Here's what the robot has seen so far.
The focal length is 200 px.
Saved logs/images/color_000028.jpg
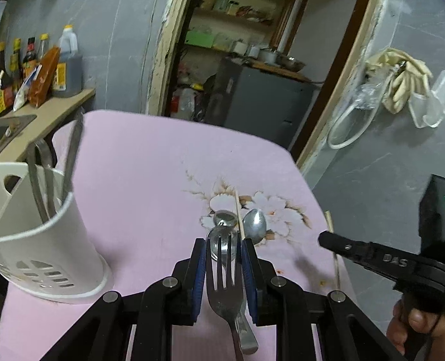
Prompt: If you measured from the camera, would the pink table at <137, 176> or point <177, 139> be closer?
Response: pink table at <137, 176>

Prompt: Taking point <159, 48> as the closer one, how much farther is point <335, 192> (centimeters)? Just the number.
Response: 30.8

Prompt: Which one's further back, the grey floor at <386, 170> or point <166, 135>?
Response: grey floor at <386, 170>

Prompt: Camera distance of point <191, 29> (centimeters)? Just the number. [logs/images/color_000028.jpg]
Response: 142.5

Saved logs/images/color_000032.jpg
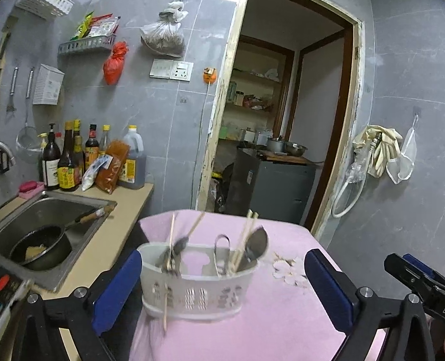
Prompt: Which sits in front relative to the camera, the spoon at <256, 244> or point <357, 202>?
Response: spoon at <256, 244>

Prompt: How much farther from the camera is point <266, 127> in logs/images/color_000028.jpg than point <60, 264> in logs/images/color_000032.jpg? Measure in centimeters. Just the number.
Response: 84.8

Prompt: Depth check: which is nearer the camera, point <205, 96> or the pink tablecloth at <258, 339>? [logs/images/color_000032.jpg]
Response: pink tablecloth at <258, 339>

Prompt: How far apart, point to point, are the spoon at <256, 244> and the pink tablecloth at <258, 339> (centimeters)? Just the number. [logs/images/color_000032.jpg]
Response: 17.9

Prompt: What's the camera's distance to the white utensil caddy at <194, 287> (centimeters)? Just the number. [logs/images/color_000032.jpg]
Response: 24.8

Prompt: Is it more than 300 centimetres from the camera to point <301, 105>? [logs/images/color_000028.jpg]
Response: No

